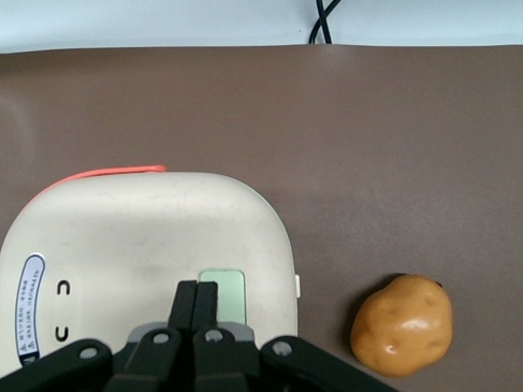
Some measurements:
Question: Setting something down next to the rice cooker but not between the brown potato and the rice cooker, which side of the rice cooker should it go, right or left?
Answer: Left.

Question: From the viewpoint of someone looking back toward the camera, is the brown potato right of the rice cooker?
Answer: No.

